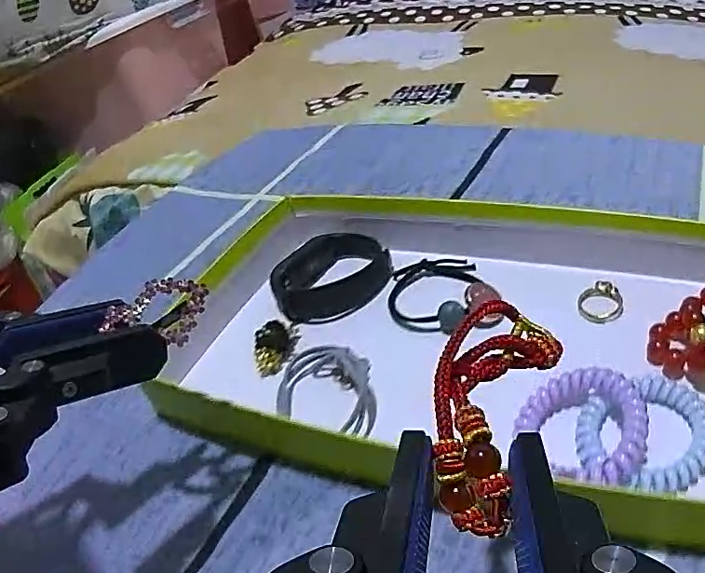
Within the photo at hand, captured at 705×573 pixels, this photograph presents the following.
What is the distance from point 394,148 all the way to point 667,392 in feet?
0.986

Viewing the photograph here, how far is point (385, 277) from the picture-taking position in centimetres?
30.0

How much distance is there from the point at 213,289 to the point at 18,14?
102.5 cm

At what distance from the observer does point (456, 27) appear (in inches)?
39.75

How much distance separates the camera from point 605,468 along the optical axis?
0.554ft

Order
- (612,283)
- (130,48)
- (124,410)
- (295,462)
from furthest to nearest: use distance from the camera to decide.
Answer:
(130,48) > (124,410) > (612,283) > (295,462)

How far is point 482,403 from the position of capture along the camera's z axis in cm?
22.4

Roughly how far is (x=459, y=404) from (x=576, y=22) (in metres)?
1.007

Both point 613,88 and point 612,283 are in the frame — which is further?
point 613,88

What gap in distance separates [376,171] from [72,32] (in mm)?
897

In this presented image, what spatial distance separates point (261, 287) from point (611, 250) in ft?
0.639

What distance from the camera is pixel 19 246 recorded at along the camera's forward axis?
969 millimetres

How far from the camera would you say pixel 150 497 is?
0.751 ft

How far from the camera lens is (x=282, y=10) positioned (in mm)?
1499

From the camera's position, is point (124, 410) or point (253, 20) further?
point (253, 20)

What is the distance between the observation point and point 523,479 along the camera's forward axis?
9.7 cm

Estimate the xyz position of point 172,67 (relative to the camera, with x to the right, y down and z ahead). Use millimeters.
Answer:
(-392, -452, 1104)

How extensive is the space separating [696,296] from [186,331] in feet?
0.680

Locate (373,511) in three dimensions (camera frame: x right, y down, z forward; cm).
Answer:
(0.3, 3.8, 9.2)

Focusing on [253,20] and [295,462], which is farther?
[253,20]

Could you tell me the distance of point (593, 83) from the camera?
0.667 meters

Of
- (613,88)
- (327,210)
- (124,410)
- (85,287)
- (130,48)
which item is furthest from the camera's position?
(130,48)

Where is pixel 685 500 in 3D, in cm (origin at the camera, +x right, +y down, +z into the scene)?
(9.3, 6.2, 13.5)
